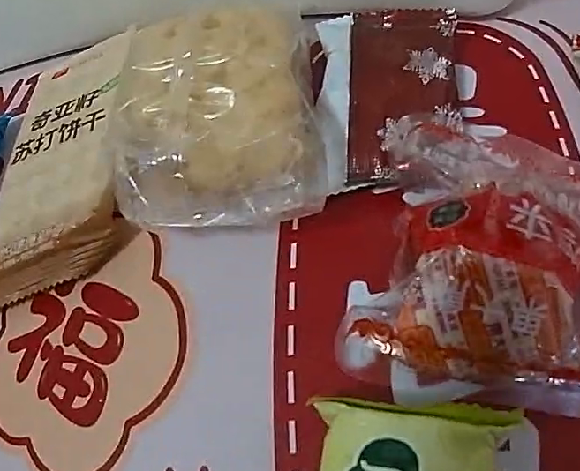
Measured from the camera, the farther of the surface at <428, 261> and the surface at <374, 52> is the surface at <374, 52>.
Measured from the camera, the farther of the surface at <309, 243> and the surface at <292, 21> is the surface at <292, 21>.
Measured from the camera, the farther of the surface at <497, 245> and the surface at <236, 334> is the surface at <236, 334>.
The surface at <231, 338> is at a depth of 15.1 cm.
